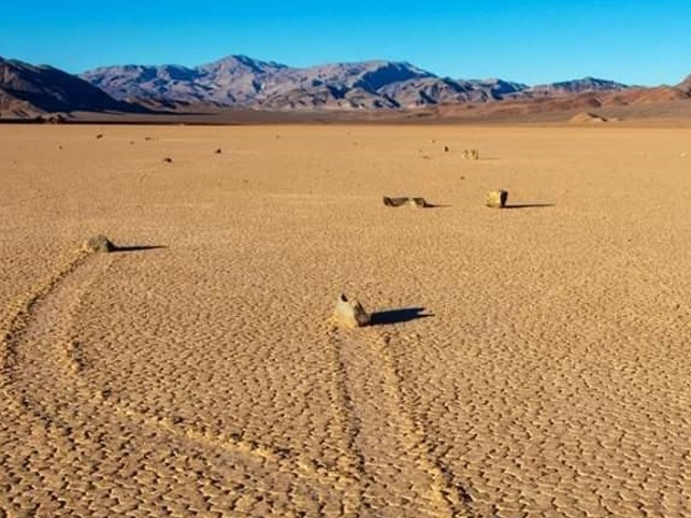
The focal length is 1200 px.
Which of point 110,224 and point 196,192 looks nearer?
point 110,224

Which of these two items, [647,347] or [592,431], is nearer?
[592,431]

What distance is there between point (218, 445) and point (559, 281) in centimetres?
533

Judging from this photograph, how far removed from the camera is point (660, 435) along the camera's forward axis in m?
5.73

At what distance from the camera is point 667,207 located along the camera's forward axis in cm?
1702

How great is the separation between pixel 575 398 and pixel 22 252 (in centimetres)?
741

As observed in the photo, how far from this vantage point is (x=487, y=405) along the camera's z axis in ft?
20.9

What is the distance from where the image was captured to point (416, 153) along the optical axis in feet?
122

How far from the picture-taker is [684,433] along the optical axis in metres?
5.75

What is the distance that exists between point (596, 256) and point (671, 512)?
7.41 metres

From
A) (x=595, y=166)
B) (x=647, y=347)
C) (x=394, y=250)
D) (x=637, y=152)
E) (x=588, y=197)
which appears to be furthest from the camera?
(x=637, y=152)

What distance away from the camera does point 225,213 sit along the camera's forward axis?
53.4 ft

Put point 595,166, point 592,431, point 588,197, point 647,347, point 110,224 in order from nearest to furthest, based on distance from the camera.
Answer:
point 592,431
point 647,347
point 110,224
point 588,197
point 595,166

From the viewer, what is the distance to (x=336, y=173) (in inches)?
1005

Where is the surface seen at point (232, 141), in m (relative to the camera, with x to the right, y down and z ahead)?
(-4.28, -4.50, 46.60)

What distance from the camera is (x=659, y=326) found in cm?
836

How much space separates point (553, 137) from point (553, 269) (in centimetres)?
4415

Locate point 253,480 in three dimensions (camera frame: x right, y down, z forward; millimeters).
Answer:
(-393, 950, 5185)

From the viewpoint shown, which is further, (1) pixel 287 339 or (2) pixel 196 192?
(2) pixel 196 192

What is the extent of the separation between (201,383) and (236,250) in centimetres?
556

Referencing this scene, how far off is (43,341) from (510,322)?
3199 mm

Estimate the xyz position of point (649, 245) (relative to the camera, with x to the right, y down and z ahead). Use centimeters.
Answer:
(328, -15, 1277)

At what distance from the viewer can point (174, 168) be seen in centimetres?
2710
